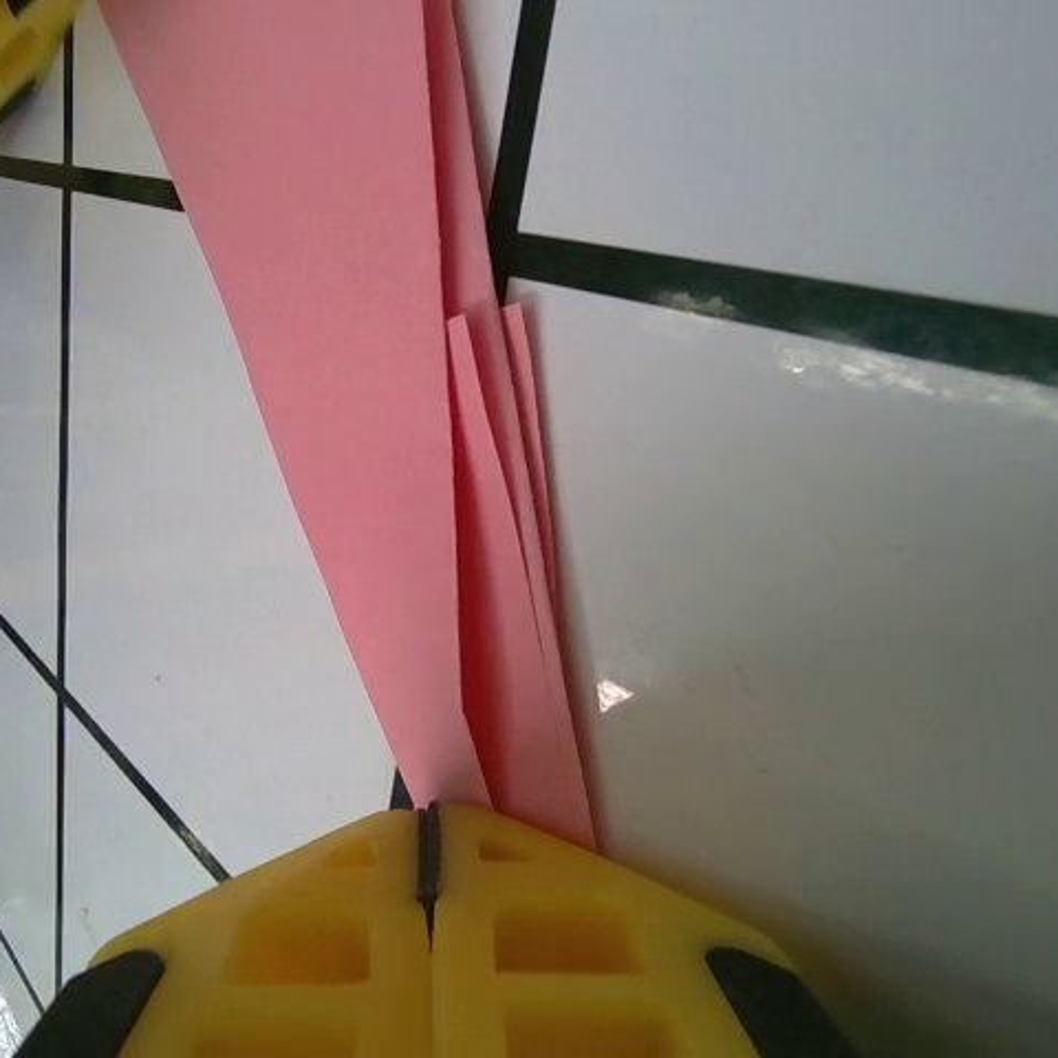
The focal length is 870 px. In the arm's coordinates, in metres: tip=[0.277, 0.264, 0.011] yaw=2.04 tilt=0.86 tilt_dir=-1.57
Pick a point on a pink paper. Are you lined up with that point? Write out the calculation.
Pink paper: at (289, 109)
Where the gripper would land if lowered straight down: (461, 845)
Offset right in the picture: about -0.019 m
Offset up in the picture: about 0.082 m
Picture right, in the arm's axes = (cos(yaw), sin(yaw)) = (cos(2.04), sin(2.04)) = (-0.452, 0.892)
Picture up, in the arm's axes = (-sin(yaw), cos(yaw)) = (-0.892, -0.452)
Move = offset right * picture right + offset up * picture up = -0.019 * (-0.452, 0.892) + 0.082 * (-0.892, -0.452) = (-0.065, -0.054) m
New position = tip + move = (0.277, 0.264) + (-0.065, -0.054) = (0.212, 0.210) m
Length of the move = sqrt((-0.065)^2 + (-0.054)^2) = 0.085 m
Lined up (within 0.02 m)? 0.085 >= 0.02, so no
